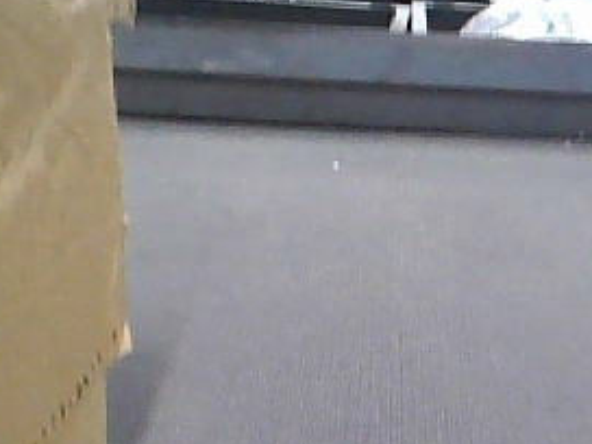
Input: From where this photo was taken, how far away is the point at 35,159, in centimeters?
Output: 32.8 centimeters.
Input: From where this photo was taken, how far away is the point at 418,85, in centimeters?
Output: 94.6 centimeters.
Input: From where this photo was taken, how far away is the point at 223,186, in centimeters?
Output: 81.5 centimeters.
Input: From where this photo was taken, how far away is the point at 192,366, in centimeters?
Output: 49.6 centimeters.
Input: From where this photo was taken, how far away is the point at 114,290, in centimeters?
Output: 49.1 centimeters.
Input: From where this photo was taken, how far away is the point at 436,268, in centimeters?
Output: 65.6 centimeters.
